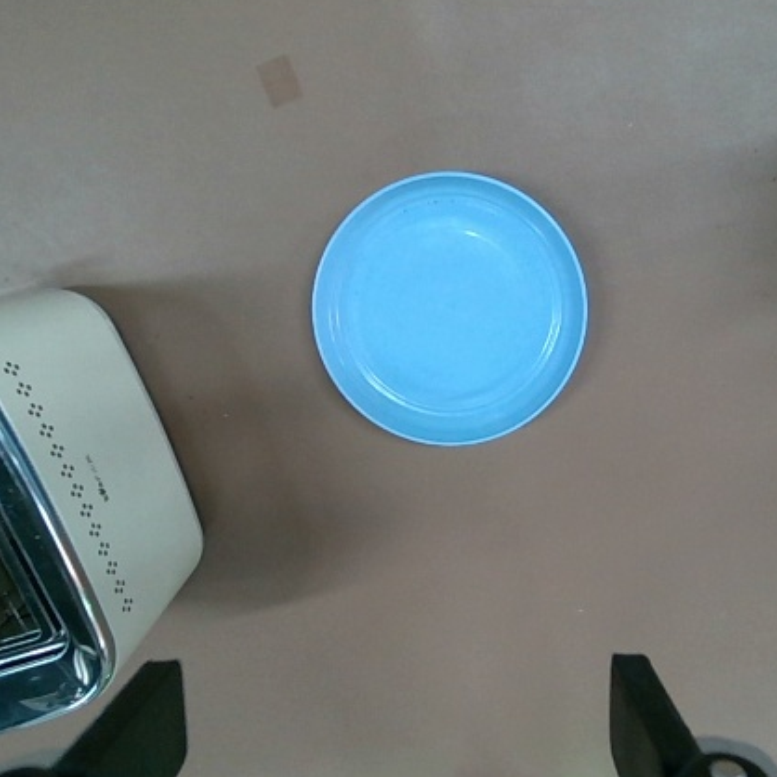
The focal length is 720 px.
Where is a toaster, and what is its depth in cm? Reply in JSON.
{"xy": [6, 434], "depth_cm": 38.6}
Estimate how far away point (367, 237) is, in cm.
51.7
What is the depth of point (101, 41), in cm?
49.7
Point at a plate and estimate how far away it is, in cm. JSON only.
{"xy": [448, 309], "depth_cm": 53.5}
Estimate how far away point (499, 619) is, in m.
0.61
